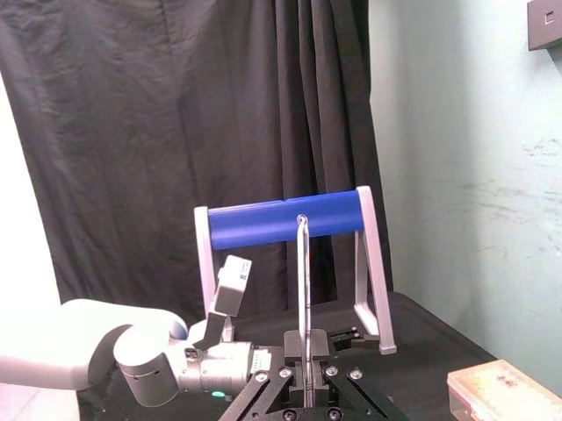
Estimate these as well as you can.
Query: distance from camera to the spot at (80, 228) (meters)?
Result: 1.371 meters
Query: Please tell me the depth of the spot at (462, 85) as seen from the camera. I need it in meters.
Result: 0.876 meters
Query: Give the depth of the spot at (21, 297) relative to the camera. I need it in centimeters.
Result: 139.7 centimeters
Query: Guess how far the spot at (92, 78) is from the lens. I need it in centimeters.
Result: 126.2 centimeters
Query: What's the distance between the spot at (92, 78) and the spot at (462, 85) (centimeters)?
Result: 123.5 centimeters
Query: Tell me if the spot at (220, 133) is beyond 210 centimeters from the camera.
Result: no
